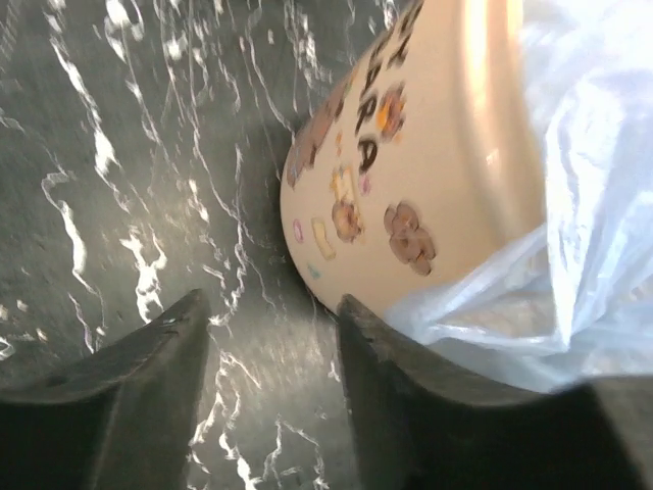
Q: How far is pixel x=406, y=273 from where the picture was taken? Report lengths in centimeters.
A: Roughly 20.3 cm from the viewpoint.
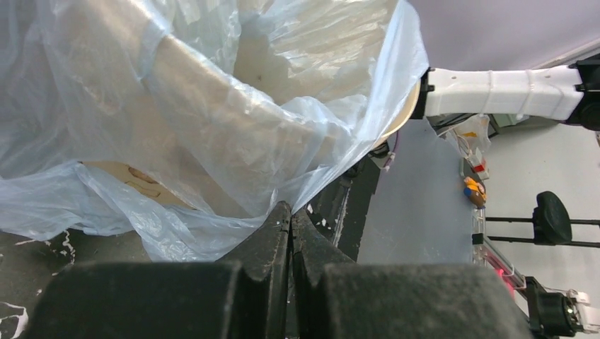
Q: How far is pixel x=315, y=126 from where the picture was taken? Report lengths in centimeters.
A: Roughly 11.8 cm from the viewpoint.
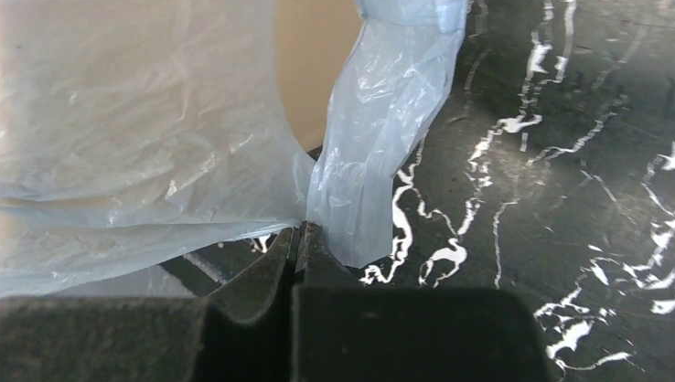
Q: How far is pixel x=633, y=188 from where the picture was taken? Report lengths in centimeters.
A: Roughly 22.0 cm from the viewpoint.
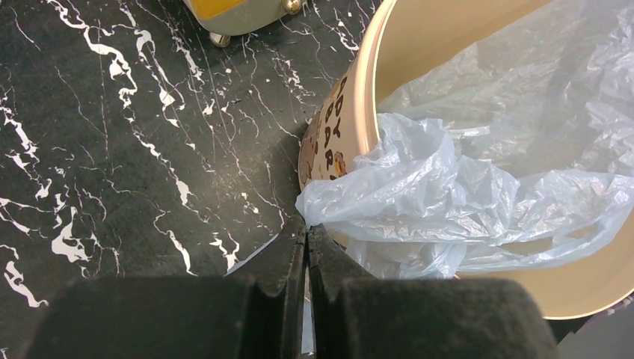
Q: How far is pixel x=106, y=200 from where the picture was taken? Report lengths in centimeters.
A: Roughly 34.5 cm from the viewpoint.
